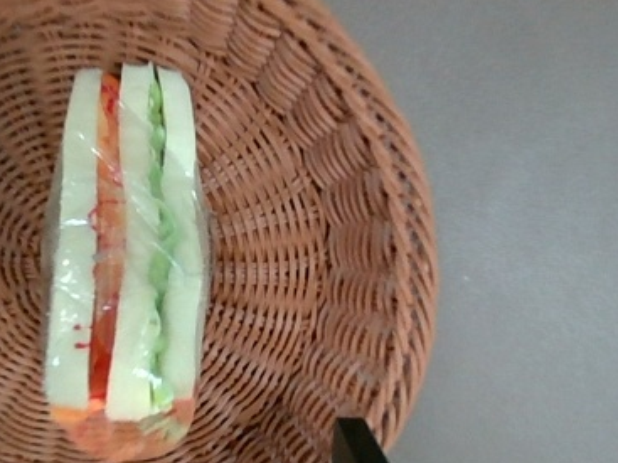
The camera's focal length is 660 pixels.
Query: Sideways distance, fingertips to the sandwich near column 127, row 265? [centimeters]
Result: left by 2.0
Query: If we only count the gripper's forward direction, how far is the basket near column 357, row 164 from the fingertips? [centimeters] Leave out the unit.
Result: 11.0
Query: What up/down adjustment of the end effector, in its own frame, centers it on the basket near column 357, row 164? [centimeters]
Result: up by 5.8
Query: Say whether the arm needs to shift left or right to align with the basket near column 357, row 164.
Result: right
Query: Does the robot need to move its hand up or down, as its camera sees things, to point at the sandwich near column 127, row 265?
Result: up
